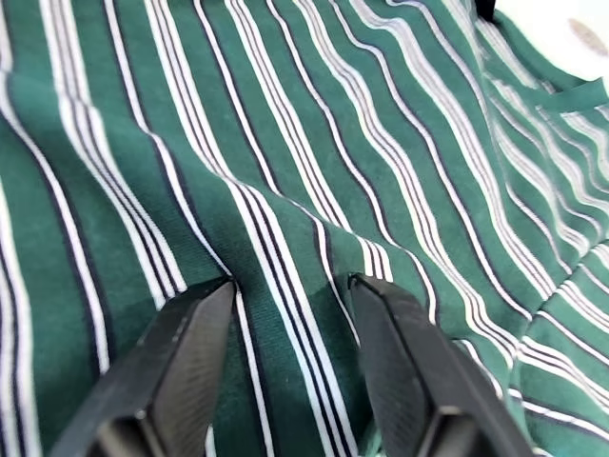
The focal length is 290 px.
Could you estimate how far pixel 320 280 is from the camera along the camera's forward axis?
0.321 feet

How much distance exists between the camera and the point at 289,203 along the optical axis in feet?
0.334

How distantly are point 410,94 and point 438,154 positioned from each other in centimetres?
3.6

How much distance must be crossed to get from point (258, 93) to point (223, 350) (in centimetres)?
10.9

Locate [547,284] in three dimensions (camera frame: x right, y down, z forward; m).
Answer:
(0.122, 0.018, 0.144)

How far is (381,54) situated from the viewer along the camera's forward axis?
6.14 inches

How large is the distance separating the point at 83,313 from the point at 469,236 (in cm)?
15.5

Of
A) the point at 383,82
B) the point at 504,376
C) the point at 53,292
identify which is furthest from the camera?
the point at 383,82

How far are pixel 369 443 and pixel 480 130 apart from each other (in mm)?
152

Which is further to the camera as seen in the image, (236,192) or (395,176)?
(395,176)

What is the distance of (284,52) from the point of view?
0.464 ft

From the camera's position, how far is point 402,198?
5.31 inches

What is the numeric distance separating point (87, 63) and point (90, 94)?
1.5 cm

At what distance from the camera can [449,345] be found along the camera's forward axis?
0.063 metres

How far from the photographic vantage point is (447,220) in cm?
13.9

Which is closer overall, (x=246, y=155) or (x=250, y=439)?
(x=250, y=439)

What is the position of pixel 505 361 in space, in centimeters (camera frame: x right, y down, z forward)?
(8.0, 4.4, 11.3)

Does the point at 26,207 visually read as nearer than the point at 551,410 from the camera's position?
Yes

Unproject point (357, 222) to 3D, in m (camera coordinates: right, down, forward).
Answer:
(0.024, -0.011, 0.127)

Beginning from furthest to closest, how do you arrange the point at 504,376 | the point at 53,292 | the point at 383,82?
the point at 383,82
the point at 504,376
the point at 53,292

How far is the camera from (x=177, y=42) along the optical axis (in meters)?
0.122

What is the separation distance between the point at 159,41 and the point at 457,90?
144 mm

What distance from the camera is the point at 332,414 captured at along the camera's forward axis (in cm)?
9.1
